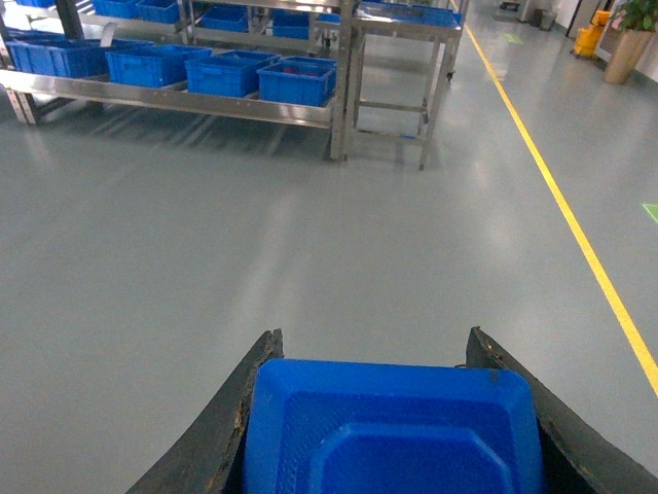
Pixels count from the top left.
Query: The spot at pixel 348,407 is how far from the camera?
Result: About 0.063 m
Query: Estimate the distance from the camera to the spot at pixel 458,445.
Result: About 0.062 m
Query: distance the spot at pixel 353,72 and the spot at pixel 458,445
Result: About 2.358 m
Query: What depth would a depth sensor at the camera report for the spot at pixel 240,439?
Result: About 0.063 m
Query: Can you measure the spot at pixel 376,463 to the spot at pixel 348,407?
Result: About 0.009 m
